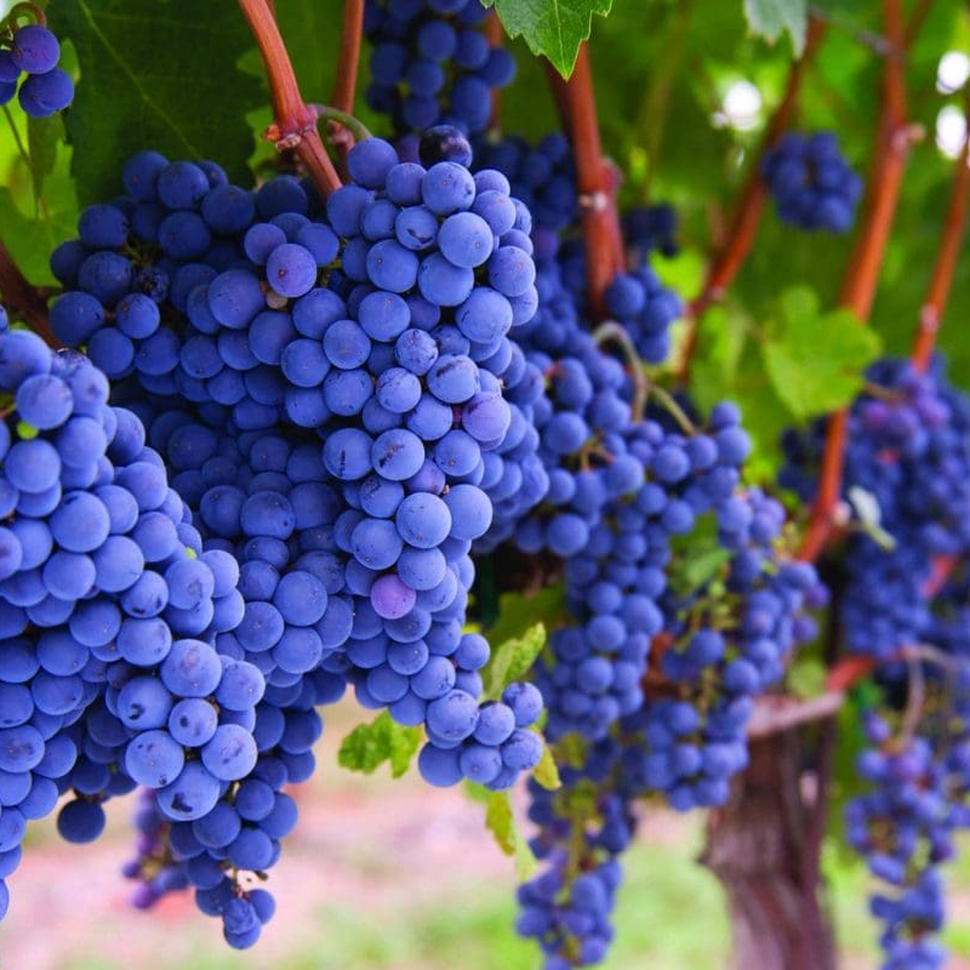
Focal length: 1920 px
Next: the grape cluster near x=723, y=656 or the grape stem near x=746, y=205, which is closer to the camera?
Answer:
The grape cluster.
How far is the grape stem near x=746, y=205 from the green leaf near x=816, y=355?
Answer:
9 centimetres.
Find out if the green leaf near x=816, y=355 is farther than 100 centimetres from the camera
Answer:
No.
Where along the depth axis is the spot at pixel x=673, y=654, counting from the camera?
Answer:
66 centimetres.
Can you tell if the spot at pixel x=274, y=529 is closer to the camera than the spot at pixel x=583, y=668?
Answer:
Yes.
